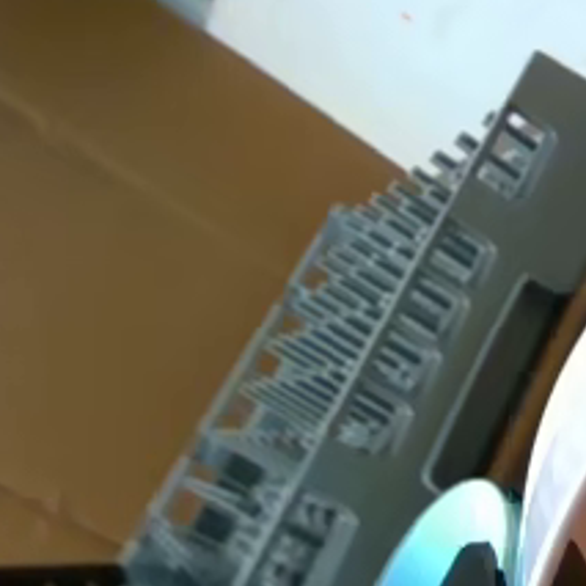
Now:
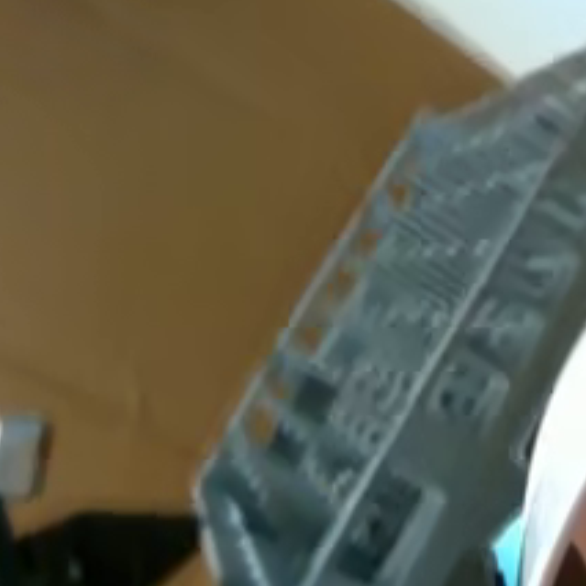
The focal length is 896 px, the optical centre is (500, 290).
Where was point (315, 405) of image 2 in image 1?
[241, 480]
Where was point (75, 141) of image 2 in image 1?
[1, 241]
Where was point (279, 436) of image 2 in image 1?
[205, 513]
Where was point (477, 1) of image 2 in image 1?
[387, 103]
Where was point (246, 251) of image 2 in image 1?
[170, 344]
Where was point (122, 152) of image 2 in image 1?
[47, 251]
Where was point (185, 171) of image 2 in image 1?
[110, 268]
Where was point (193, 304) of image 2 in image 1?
[117, 396]
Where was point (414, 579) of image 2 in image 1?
out of view
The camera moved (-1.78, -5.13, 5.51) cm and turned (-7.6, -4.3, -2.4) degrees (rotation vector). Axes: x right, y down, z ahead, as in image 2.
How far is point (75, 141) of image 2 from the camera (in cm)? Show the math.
In image 1: (1, 241)
Lens distortion: small
Corrected for the turn = (1, 241) rotated by (7.6, 4.3, 2.4) degrees = (83, 105)
Disparity in y = 105 − 141 = -36 px
Pixels from centre = 105 − 290 = -185 px
Depth = (focal length × move down − pixels from centre × move ahead) / disparity = (896 × (-5.13) − (-185) × 5.51) / (-36) = (-4596.48 − (-1019.35)) / (-36) = -3577.13 / (-36) = 99.4 cm
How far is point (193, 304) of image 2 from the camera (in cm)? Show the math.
In image 1: (117, 396)
Lens distortion: small
Corrected for the turn = (117, 396) rotated by (7.6, 4.3, 2.4) degrees = (195, 261)
Disparity in y = 261 − 304 = -43 px
Pixels from centre = 261 − 290 = -29 px
Depth = (focal length × move down − pixels from centre × move ahead) / disparity = (896 × (-5.13) − (-29) × 5.51) / (-43) = (-4596.48 − (-159.79)) / (-43) = -4436.69 / (-43) = 103.2 cm
